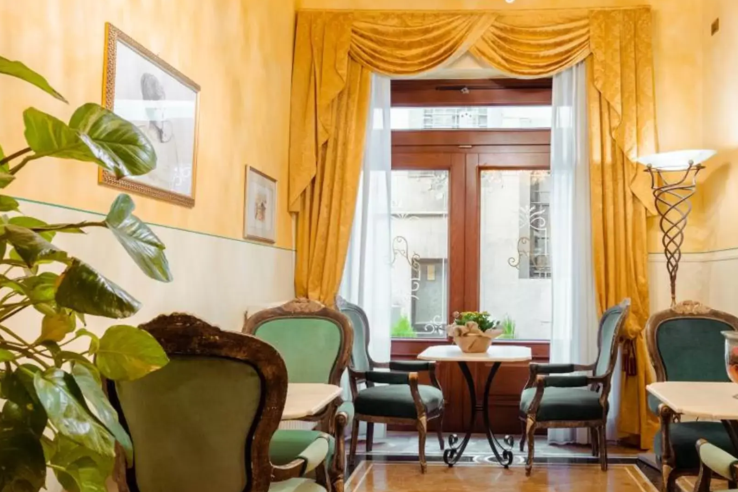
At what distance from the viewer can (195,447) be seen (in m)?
1.87

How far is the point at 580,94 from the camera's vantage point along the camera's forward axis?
4772 millimetres

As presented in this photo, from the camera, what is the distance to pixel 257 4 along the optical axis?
14.2 ft

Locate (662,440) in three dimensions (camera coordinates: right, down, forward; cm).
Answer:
(137, 91, 279)

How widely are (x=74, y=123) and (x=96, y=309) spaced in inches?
12.3

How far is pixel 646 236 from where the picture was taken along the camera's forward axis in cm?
452

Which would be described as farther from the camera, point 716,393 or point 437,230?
point 437,230

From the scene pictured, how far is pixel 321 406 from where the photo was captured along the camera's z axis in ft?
7.74

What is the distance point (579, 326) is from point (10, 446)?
4.22 meters

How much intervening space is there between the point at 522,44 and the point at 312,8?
65.8 inches

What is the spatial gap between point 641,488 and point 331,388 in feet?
6.67

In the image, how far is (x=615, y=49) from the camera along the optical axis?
15.2 feet

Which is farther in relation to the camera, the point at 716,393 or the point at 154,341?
the point at 716,393

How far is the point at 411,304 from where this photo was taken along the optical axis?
5.42 m

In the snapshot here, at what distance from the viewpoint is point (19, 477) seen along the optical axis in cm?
101

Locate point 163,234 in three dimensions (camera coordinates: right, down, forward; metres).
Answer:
(-0.89, -0.05, 3.05)

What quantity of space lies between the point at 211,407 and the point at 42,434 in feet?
2.63

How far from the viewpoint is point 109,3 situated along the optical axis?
2.70 m

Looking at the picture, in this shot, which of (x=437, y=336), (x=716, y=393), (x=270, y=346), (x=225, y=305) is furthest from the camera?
(x=437, y=336)

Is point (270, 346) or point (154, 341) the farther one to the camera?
point (270, 346)

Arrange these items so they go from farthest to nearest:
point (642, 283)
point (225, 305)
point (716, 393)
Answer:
point (642, 283) > point (225, 305) > point (716, 393)

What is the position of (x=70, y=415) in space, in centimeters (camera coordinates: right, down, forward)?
(-42, 25, 101)

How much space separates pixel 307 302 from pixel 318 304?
0.22 ft
